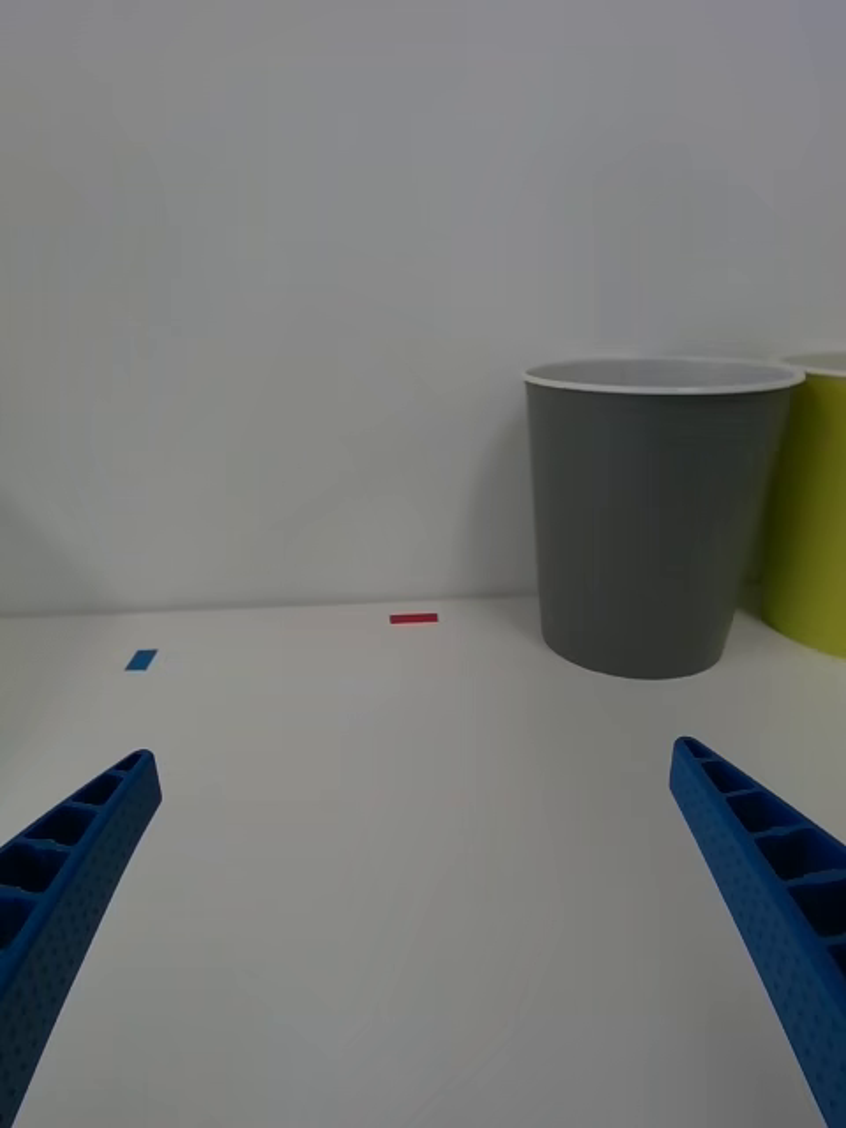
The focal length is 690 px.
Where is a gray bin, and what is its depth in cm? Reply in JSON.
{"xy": [654, 520], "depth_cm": 47.7}
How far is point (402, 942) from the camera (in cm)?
32.1
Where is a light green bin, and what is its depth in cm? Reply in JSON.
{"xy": [816, 503], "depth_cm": 53.8}
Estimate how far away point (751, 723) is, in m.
0.481
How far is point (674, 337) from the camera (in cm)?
62.5
